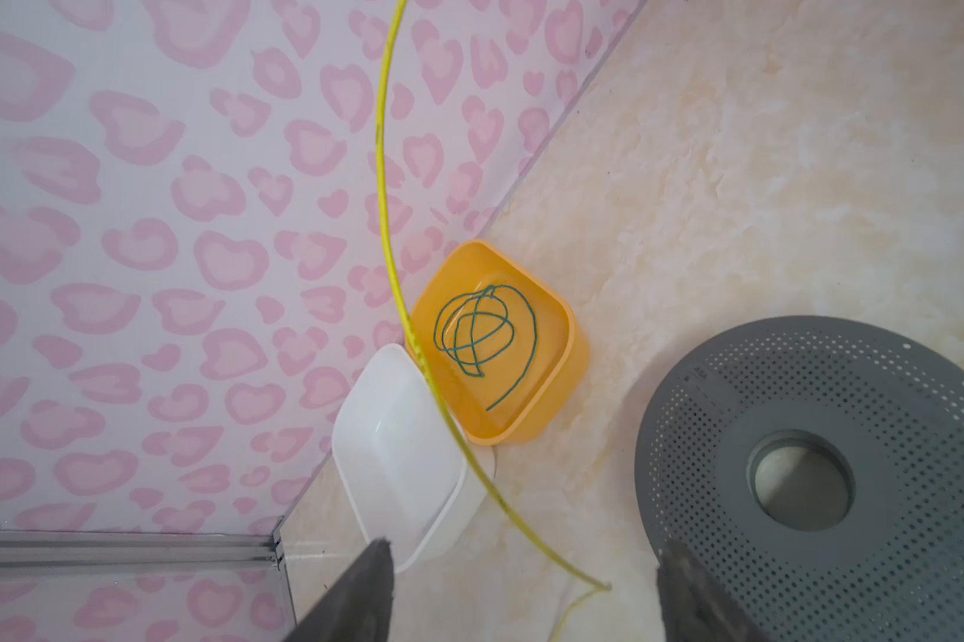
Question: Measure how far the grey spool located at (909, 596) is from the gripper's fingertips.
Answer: 231 millimeters

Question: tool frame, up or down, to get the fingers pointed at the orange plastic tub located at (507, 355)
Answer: down

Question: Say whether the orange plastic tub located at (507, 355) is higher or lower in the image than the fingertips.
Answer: higher

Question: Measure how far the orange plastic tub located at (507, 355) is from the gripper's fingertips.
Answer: 393 millimeters

